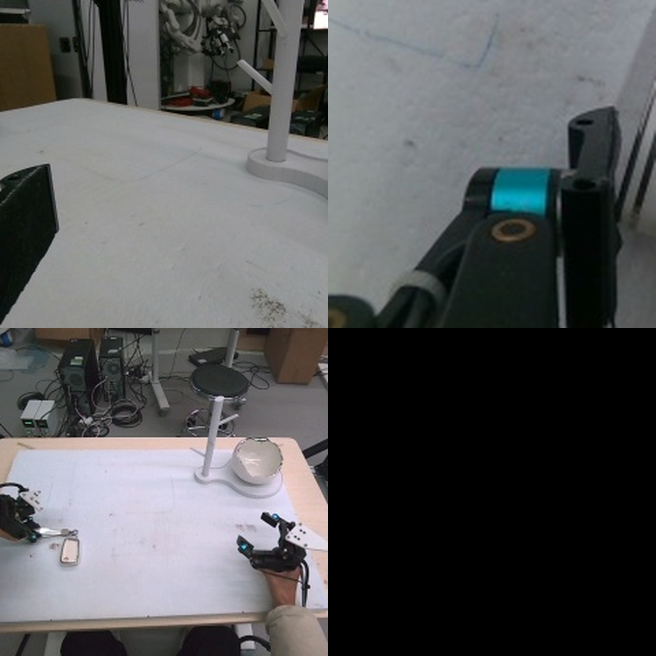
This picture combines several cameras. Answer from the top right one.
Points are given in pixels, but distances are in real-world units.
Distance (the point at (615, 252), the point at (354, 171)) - 7.3 cm
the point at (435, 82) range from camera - 12.2 cm
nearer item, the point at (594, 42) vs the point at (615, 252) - the point at (615, 252)
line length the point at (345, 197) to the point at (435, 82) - 3.5 cm
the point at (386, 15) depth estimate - 12.3 cm
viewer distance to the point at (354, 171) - 13.0 cm
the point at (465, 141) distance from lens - 12.2 cm
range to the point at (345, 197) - 13.2 cm
